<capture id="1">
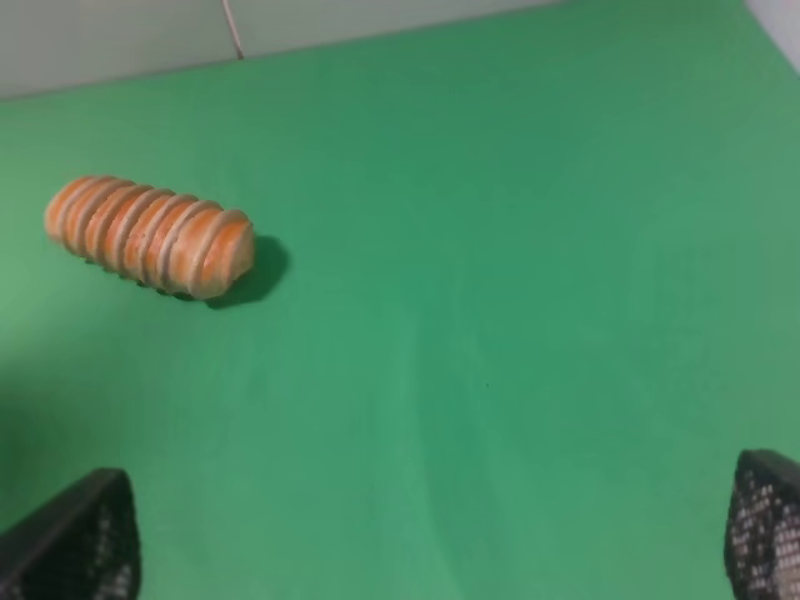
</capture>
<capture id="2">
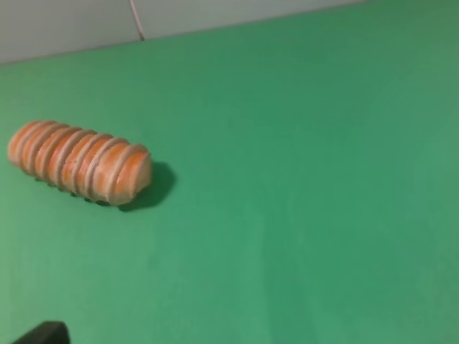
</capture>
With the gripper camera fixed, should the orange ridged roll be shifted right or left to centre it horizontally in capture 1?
right

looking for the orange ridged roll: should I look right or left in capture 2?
left

